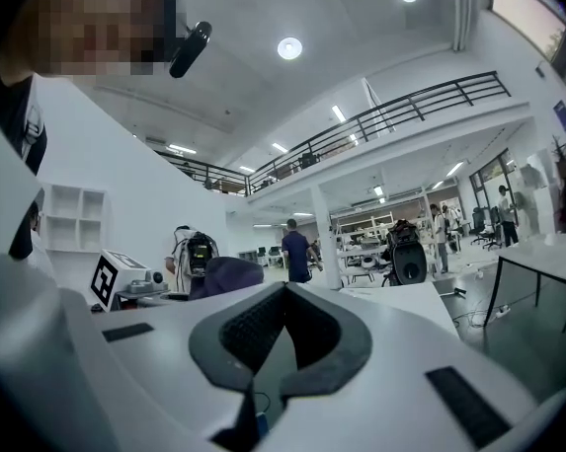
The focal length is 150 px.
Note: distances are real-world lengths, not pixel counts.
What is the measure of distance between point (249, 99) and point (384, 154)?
4435 mm

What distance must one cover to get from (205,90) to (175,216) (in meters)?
4.419

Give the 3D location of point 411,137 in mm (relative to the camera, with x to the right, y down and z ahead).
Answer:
(2331, -1555, 1887)

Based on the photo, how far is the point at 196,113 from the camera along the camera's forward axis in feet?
13.080

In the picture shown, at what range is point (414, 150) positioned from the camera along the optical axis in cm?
191.4

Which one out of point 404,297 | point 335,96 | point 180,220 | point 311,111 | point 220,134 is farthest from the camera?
point 220,134

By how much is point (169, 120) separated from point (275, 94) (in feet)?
13.141

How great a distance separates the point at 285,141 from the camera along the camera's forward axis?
5909 millimetres

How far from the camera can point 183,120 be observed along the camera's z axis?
13.647 feet

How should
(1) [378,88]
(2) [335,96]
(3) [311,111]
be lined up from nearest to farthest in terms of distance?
1. (1) [378,88]
2. (2) [335,96]
3. (3) [311,111]

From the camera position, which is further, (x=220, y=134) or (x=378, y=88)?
(x=220, y=134)

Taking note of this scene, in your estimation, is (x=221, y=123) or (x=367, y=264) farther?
(x=221, y=123)

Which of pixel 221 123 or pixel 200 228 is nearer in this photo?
pixel 200 228

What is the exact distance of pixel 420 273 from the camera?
113.7 cm

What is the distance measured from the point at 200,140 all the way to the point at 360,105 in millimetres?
6572

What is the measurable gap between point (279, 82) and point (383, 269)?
18.229 ft

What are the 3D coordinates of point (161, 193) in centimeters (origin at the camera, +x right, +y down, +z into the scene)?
(-162.6, -39.2, 165.8)

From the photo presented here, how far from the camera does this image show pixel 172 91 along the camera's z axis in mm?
2941

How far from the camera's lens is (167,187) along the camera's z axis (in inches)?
68.55

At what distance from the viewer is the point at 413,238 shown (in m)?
1.259

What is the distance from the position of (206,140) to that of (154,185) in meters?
5.251

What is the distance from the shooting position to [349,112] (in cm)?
429.5

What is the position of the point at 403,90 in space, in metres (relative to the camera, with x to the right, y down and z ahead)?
(2.771, -3.061, 1.988)
